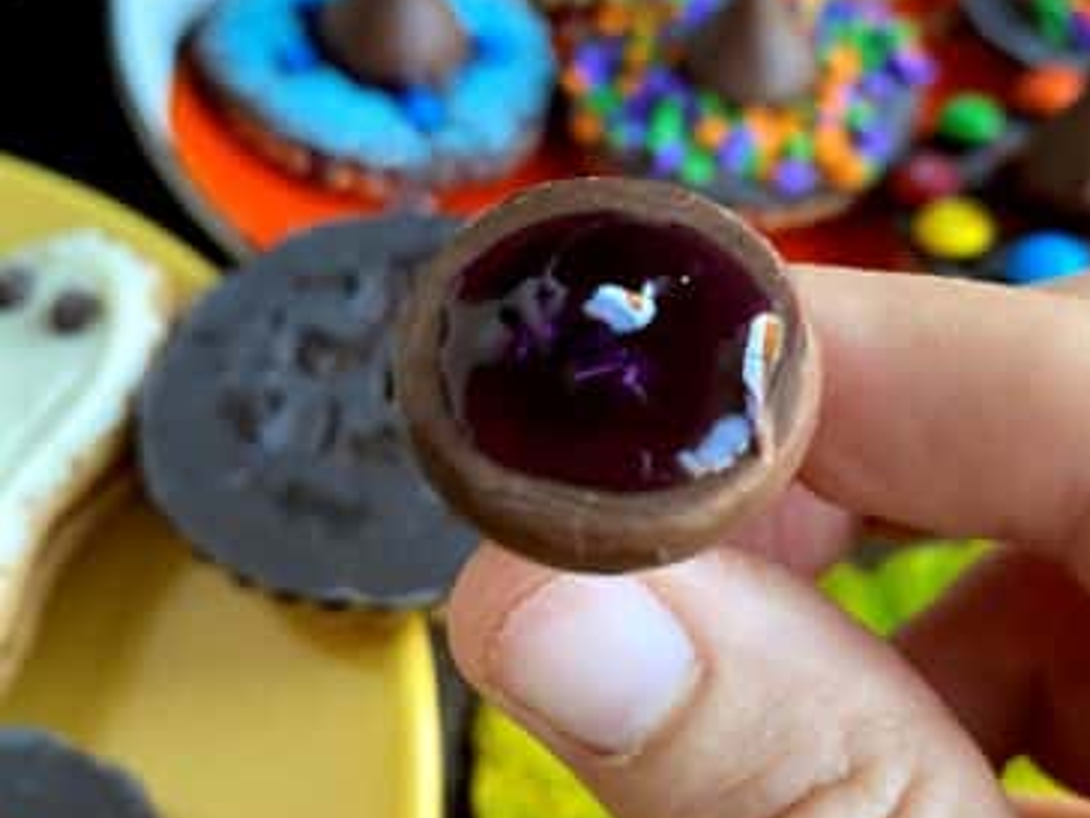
distance camera to the point at (336, 259)	41.4 cm
the embossed chocolate cookie at pixel (303, 423) distance from viewpoint	39.9 cm
the embossed chocolate cookie at pixel (303, 423) to the point at (558, 250) straight line	11.2 cm
viewer distance to the point at (558, 250)	29.3 cm
viewer distance to the point at (130, 636)	38.6 cm
the point at (276, 136) range from camera	47.0 cm
